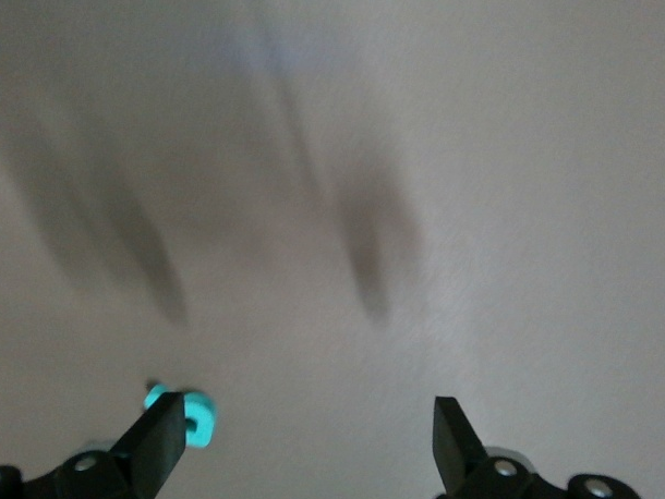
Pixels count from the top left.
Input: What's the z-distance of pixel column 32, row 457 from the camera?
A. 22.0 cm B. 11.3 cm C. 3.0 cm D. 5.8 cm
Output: A
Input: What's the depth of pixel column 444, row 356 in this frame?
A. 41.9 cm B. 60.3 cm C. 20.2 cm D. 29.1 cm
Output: C
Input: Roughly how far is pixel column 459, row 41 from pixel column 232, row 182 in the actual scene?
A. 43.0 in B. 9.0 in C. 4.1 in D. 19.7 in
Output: C
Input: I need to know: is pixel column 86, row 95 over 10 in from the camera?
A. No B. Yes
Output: A
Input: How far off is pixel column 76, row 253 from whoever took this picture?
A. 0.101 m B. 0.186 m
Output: B
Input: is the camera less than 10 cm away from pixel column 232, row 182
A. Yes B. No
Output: B
